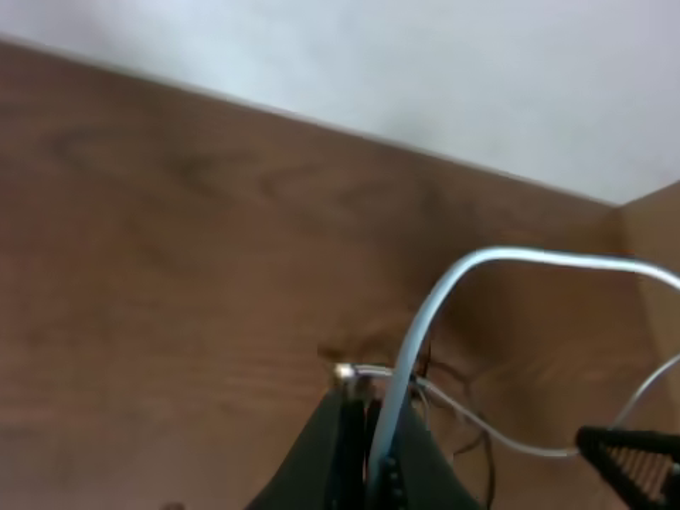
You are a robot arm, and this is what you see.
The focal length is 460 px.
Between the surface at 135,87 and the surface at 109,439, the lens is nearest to the surface at 109,439.
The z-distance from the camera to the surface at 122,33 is 45.0 cm.
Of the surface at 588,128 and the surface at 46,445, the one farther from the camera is the surface at 588,128.
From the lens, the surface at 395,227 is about 62.2 cm away.
